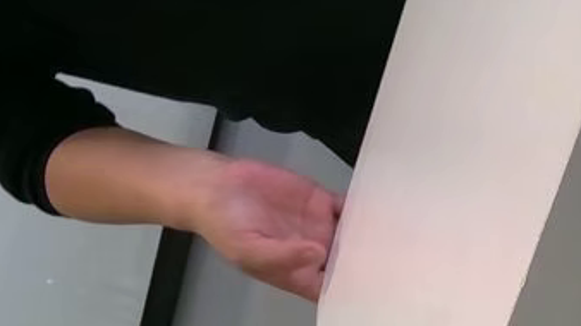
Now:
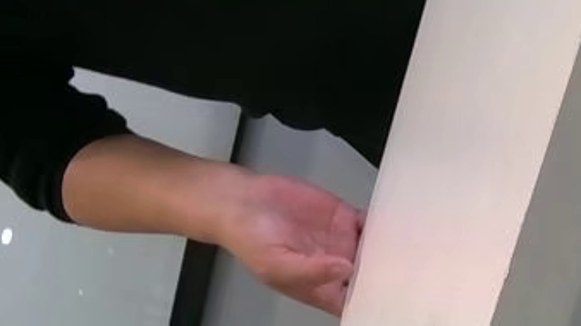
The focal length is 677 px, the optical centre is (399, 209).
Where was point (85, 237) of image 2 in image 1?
[60, 226]
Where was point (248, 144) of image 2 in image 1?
[226, 129]
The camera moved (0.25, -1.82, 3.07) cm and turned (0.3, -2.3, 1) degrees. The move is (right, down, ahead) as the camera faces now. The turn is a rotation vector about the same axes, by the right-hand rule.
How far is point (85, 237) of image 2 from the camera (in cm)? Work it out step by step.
In image 1: (60, 226)
Lens distortion: small
With the camera's turn undone = (60, 226) rotated by (-0.3, 2.3, -1) degrees = (94, 235)
Parallax in x = 94 - 85 = 9 px, too small to triangulate
Estimated depth: about 115.0 cm
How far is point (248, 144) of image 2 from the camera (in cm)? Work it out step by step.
In image 1: (226, 129)
Lens distortion: small
With the camera's turn undone = (226, 129) rotated by (-0.3, 2.3, -1) degrees = (253, 136)
Parallax in y = 136 - 144 = -8 px, too small to triangulate
Estimated depth: about 115.6 cm
